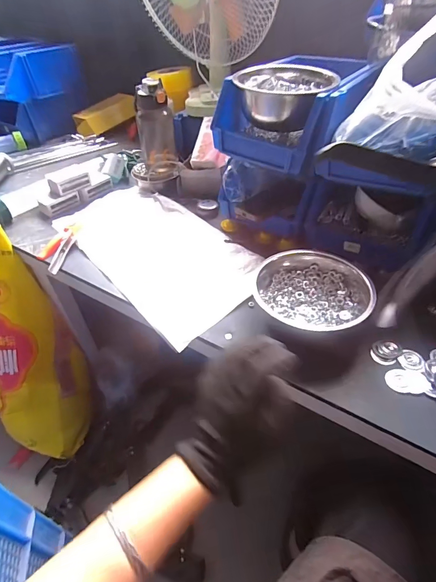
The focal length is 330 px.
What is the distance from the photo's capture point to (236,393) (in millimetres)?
306

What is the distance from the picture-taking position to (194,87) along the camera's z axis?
3.543 feet

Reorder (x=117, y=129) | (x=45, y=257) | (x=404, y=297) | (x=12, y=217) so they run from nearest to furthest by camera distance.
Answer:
(x=404, y=297)
(x=45, y=257)
(x=12, y=217)
(x=117, y=129)

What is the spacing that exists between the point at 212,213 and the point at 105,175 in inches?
14.02

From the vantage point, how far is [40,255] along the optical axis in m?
0.739

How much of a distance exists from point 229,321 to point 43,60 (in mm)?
1306

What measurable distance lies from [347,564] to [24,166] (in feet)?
4.398

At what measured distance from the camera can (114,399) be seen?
39.93 inches

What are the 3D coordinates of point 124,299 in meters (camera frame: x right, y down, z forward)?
(-0.177, 0.016, 0.625)

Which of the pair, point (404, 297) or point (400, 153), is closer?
point (404, 297)

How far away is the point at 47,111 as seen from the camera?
1.302 metres

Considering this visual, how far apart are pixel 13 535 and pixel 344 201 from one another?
0.833 meters

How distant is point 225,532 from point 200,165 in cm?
91.8

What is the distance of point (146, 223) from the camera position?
2.731ft

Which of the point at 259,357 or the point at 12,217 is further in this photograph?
the point at 12,217

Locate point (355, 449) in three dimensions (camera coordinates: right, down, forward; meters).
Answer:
(0.227, 0.260, 0.545)

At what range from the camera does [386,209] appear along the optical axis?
61.1cm

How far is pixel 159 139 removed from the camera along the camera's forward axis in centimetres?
86.0

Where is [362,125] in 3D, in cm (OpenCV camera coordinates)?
(21.9, -25.1, 50.3)

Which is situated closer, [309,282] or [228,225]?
[309,282]

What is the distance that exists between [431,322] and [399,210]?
20.4cm

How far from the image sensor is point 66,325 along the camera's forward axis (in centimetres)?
92.7

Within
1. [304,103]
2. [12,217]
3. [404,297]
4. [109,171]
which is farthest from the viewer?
[109,171]
